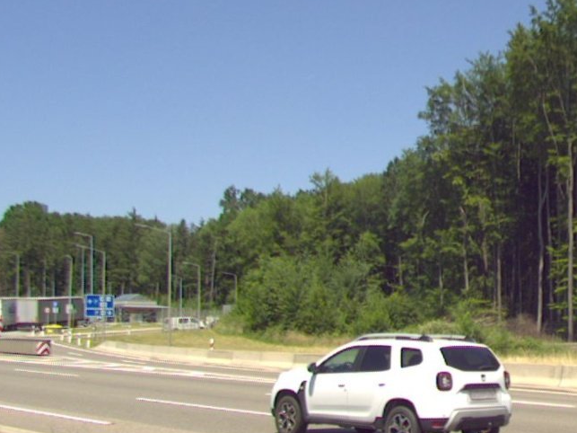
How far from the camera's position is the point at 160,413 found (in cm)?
1968

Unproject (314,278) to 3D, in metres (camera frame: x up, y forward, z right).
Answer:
(-5.13, 77.92, 2.32)

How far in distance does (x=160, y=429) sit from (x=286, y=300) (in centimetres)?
6158

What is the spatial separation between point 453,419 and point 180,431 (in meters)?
5.62

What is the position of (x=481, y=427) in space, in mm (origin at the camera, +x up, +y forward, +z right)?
(-2610, 11113, 2434)

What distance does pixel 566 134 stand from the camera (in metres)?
71.1

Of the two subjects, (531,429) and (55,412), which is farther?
(55,412)

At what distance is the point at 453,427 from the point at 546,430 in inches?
60.2

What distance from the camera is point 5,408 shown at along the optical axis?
2063 cm

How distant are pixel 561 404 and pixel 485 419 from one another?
3.71ft

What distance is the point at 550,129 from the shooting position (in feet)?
232

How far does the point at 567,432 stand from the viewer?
1029 cm

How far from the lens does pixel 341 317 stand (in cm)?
7380

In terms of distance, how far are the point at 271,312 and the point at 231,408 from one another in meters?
61.1

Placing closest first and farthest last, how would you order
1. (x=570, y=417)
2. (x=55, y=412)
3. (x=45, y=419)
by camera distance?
1. (x=570, y=417)
2. (x=45, y=419)
3. (x=55, y=412)

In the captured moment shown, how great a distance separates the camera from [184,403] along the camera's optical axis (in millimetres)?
22406

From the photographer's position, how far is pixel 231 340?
82.2 metres

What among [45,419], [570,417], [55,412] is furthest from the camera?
[55,412]

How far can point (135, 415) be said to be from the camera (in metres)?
18.9

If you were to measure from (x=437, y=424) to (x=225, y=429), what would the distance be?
518 centimetres

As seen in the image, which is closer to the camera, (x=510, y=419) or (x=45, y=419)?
(x=510, y=419)

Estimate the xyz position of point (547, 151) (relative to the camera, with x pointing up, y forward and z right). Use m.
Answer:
(5.62, 75.30, 22.13)
